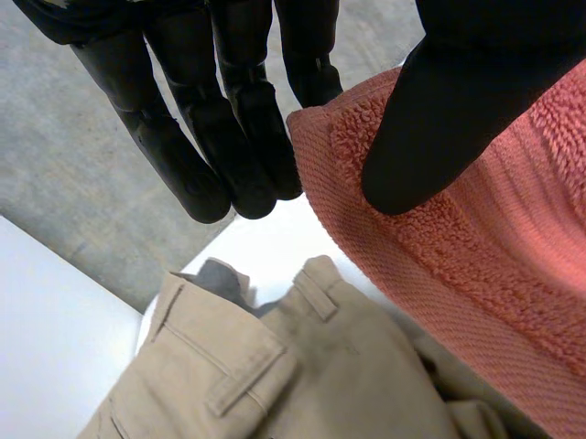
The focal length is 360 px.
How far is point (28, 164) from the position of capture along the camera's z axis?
0.49m

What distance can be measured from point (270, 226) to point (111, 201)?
259 mm

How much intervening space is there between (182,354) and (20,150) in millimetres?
433

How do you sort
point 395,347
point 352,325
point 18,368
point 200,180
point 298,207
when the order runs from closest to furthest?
point 200,180 < point 395,347 < point 352,325 < point 18,368 < point 298,207

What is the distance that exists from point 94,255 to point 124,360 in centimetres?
18.2

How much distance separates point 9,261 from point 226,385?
1.345ft

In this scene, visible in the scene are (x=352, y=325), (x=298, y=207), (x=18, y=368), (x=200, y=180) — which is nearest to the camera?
(x=200, y=180)

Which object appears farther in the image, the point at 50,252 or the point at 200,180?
the point at 50,252

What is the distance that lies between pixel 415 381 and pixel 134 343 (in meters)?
0.48

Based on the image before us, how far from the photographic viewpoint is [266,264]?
406 mm

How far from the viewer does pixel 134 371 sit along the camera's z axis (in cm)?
25.2

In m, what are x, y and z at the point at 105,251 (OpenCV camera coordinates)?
(-0.296, 0.046, 0.562)

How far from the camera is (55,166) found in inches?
19.89

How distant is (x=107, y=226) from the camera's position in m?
0.55

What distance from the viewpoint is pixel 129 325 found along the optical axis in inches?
21.14

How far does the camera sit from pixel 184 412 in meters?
0.20

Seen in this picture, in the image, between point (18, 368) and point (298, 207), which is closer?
point (18, 368)

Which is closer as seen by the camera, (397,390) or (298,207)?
(397,390)

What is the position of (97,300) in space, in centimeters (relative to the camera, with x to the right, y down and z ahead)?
(-28.8, 11.4, 52.3)

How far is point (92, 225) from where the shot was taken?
1.787ft

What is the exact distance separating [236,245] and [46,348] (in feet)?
0.80

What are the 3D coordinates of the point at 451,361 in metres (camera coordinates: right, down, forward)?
(0.067, 0.059, 0.152)

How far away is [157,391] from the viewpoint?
0.719ft
